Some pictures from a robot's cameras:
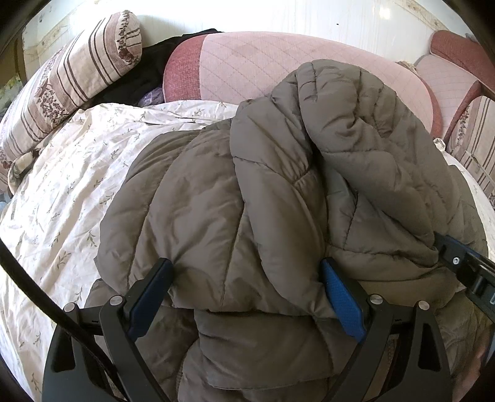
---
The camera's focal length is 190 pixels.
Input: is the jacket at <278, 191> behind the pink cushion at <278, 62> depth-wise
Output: nope
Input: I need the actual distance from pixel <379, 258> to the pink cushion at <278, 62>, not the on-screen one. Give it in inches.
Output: approximately 14.2 inches
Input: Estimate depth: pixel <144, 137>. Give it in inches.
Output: approximately 11.5 inches
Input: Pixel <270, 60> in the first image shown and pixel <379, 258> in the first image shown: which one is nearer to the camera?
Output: pixel <379, 258> in the first image shown
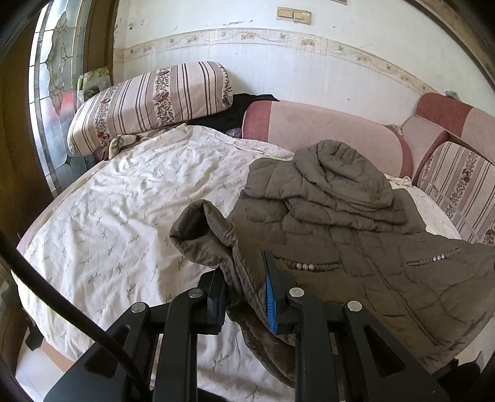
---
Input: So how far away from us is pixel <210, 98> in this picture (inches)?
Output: approximately 24.5 inches
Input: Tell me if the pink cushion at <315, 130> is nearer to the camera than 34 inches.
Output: yep
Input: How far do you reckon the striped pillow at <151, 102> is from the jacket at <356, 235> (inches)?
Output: approximately 29.9 inches
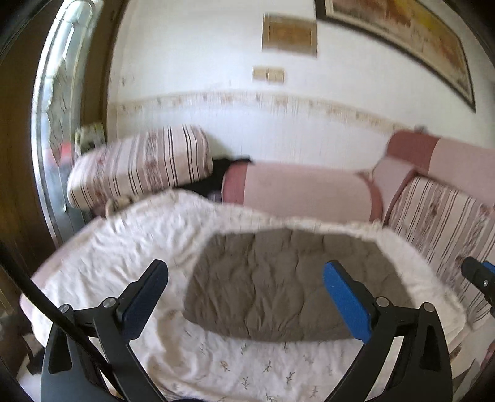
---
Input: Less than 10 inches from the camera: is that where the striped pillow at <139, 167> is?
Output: nope
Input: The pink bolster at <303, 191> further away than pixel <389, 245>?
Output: yep
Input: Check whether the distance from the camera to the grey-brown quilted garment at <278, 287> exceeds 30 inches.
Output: nope
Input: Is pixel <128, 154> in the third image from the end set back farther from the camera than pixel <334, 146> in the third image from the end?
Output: yep
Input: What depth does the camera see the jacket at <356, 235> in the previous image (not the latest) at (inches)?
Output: approximately 13.0 inches
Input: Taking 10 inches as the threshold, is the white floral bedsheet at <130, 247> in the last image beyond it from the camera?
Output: yep
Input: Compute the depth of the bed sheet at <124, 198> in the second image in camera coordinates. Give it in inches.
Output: approximately 15.4 inches
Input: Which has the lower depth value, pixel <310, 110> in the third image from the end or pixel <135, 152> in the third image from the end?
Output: pixel <310, 110> in the third image from the end
